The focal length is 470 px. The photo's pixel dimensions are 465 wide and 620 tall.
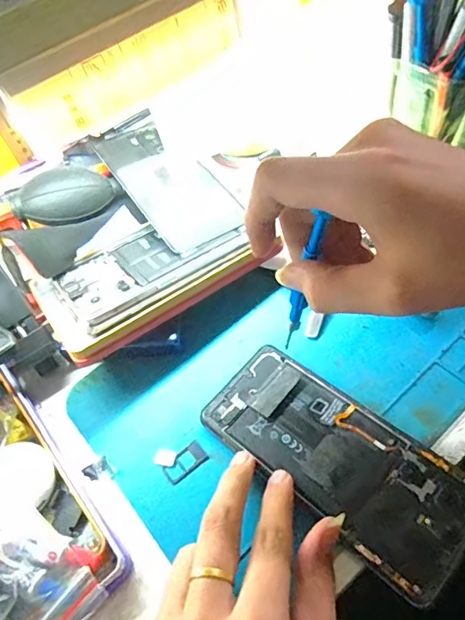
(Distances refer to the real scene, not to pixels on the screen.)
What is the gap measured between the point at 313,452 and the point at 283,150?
0.260 meters

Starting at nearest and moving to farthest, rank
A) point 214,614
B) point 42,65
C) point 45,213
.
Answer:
point 214,614
point 42,65
point 45,213

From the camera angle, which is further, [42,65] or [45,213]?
[45,213]

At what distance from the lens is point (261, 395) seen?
0.308m

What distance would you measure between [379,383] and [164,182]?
0.798 feet

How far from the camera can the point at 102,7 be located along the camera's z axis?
0.821ft

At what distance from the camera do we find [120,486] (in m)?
0.295

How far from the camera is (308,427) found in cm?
29.0

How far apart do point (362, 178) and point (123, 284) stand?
0.698 feet

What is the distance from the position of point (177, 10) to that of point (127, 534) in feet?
1.014

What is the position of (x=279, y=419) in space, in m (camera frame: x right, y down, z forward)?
(0.029, 0.069, 0.297)

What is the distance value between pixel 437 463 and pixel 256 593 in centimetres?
13.0

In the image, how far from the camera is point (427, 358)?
0.317 meters

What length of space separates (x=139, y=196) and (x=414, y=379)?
0.258m

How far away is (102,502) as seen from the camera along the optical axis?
0.290 m

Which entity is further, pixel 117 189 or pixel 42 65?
pixel 117 189

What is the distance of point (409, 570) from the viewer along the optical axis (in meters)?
0.239

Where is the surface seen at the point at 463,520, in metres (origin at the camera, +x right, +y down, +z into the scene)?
(0.122, 0.111, 0.248)

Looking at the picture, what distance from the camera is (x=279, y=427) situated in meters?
0.294

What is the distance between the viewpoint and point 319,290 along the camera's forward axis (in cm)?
22.0

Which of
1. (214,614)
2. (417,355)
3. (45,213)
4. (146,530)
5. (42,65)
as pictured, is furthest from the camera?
(45,213)

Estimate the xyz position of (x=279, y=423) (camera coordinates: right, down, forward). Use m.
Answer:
(0.030, 0.071, 0.295)

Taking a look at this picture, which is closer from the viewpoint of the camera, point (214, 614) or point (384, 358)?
point (214, 614)
